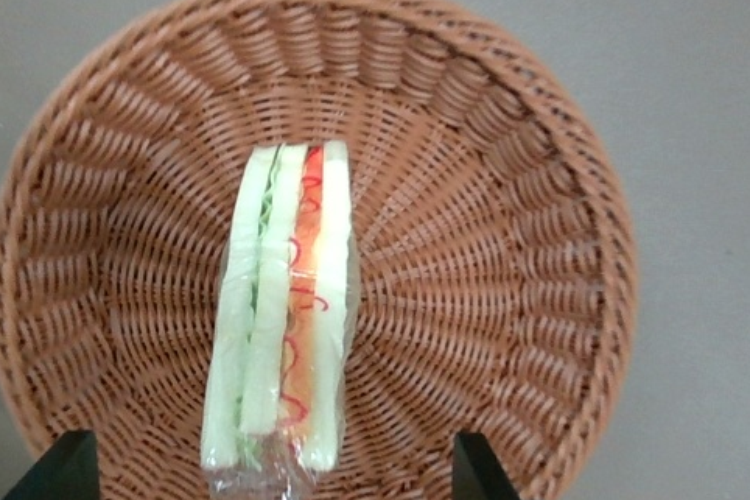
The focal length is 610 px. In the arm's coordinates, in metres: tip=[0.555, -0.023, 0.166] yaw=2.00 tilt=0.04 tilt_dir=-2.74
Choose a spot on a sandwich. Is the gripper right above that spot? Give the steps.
Sandwich: pixel (282, 326)
Spot straight below the gripper: (289, 379)
Offset right in the image: about -0.003 m
Offset up in the image: about 0.016 m
Image right, in the arm's axes = (cos(yaw), sin(yaw)) = (cos(2.00), sin(2.00)) = (-0.416, 0.909)
Image up, in the arm's axes = (-sin(yaw), cos(yaw)) = (-0.909, -0.416)
Move = offset right * image right + offset up * image up = -0.003 * (-0.416, 0.909) + 0.016 * (-0.909, -0.416) = (-0.013, -0.009) m
New position = tip + move = (0.555, -0.023) + (-0.013, -0.009) = (0.542, -0.032) m
Distance to move = sqrt((-0.013)^2 + (-0.009)^2) = 0.016 m
Lined up (within 0.02 m)? 0.016 < 0.02, so yes
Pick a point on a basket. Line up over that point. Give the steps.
Basket: pixel (509, 179)
Spot straight below the gripper: (289, 379)
Offset right in the image: about 0.106 m
Offset up in the image: about 0.067 m
Image right, in the arm's axes = (cos(yaw), sin(yaw)) = (cos(2.00), sin(2.00)) = (-0.416, 0.909)
Image up, in the arm's axes = (-sin(yaw), cos(yaw)) = (-0.909, -0.416)
Move = offset right * image right + offset up * image up = 0.106 * (-0.416, 0.909) + 0.067 * (-0.909, -0.416) = (-0.105, 0.068) m
New position = tip + move = (0.555, -0.023) + (-0.105, 0.068) = (0.450, 0.045) m
Distance to move = sqrt((-0.105)^2 + 0.068^2) = 0.125 m
Lined up to begin with (within 0.02 m)? 0.125 >= 0.02, so no
